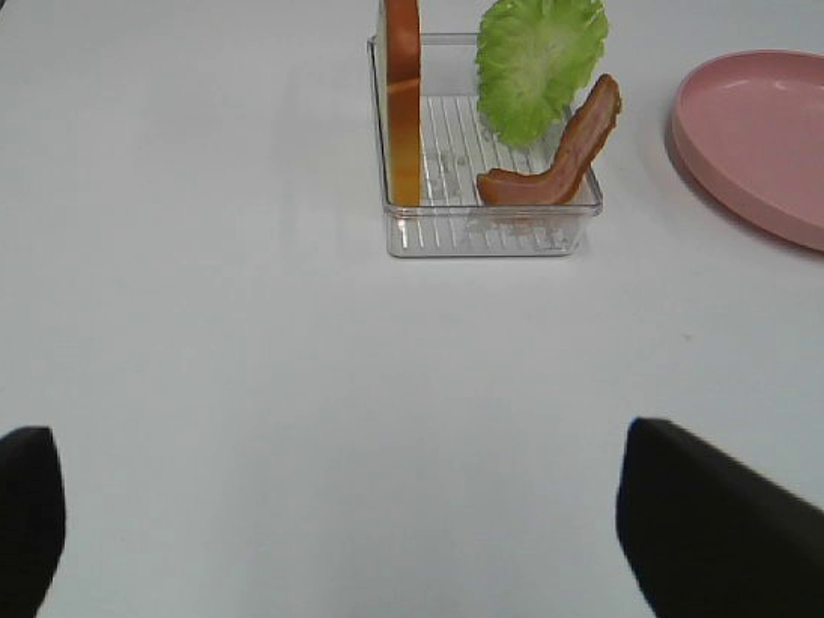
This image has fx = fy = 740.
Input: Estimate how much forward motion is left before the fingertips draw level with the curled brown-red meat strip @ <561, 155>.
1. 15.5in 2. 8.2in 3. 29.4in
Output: 1.
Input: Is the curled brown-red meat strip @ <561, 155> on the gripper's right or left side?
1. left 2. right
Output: 2.
